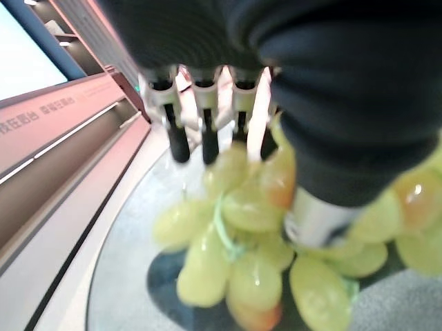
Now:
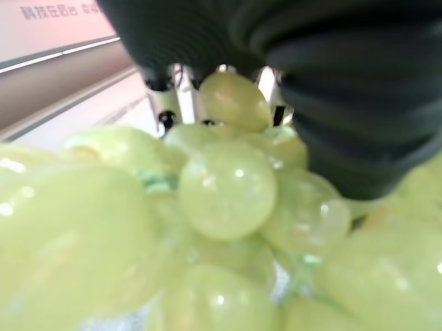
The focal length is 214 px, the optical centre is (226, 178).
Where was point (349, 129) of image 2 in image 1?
on the gripper
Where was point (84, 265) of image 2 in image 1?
out of view
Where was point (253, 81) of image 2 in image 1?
on the gripper
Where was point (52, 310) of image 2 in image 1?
out of view
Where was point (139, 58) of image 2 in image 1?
on the gripper
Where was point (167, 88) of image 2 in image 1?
on the gripper
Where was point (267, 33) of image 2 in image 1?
on the gripper
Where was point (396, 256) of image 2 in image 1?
out of view
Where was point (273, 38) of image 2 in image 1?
on the gripper
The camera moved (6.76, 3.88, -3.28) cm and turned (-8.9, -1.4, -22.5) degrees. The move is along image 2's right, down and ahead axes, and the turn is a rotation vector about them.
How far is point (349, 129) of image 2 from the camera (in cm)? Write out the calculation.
Match in image 1: it moves with the camera, so can't triangulate
Estimated depth ≈ 6.2 cm
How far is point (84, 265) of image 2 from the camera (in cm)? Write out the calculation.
Match in image 1: out of view, so can't triangulate
Estimated depth ≈ 7.9 cm
